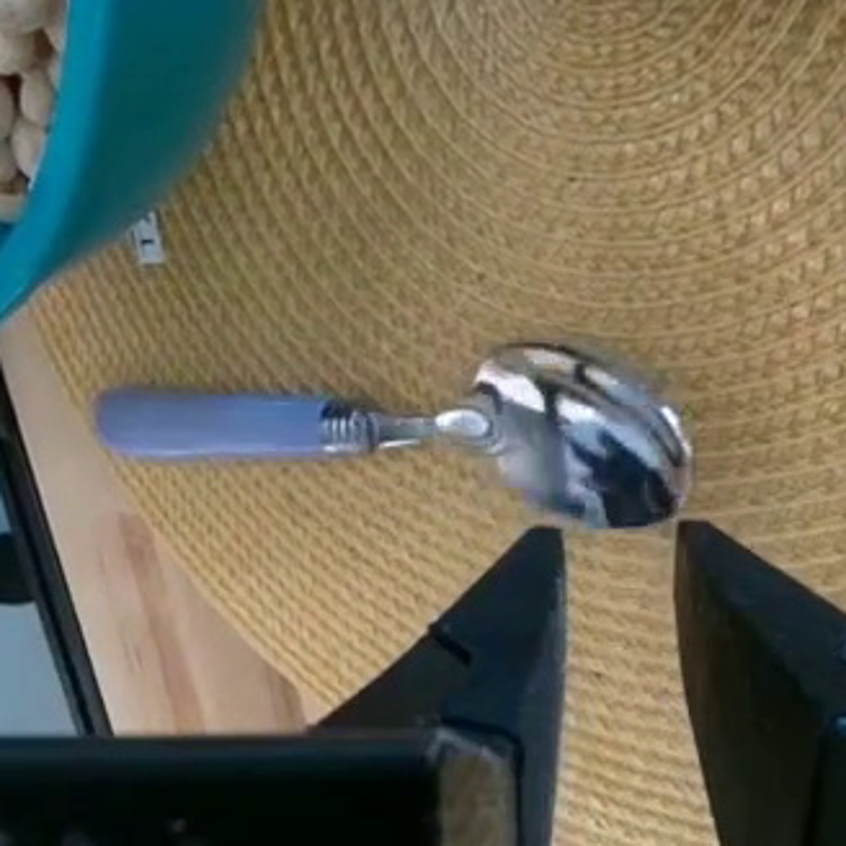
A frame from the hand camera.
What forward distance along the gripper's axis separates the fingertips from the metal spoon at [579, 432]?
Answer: That'd be 1.6 inches.
